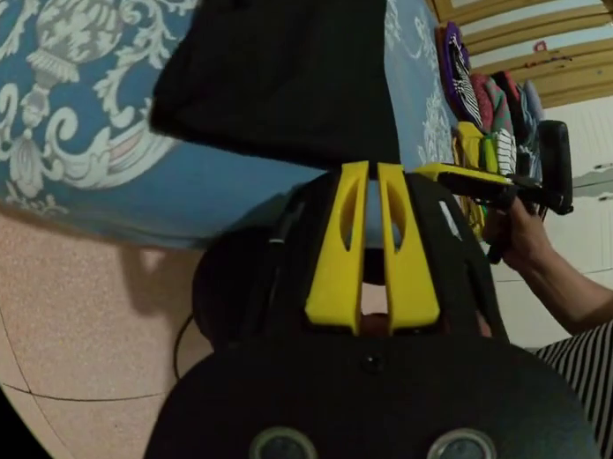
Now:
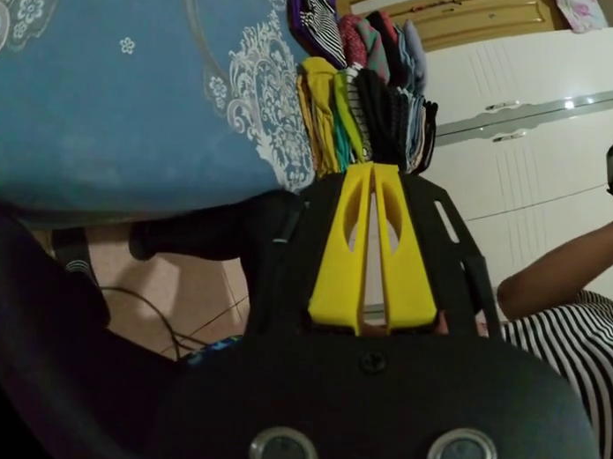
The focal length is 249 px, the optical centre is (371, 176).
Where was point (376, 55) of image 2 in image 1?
[501, 113]
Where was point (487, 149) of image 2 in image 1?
[593, 207]
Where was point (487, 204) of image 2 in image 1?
[587, 262]
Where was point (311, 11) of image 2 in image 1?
[460, 78]
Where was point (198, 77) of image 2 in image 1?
[412, 149]
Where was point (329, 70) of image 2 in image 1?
[478, 134]
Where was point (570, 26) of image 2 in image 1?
out of view
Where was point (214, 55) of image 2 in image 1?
[417, 128]
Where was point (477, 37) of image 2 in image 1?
[587, 94]
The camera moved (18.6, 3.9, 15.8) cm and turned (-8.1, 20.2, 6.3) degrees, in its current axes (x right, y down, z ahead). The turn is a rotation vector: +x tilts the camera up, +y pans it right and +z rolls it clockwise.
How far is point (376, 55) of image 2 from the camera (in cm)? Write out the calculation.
In image 1: (501, 113)
Lens distortion: too large to triangulate
Depth ~ 120.5 cm
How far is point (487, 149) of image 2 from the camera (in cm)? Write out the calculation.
In image 1: (593, 207)
Lens distortion: too large to triangulate
Depth ~ 149.7 cm
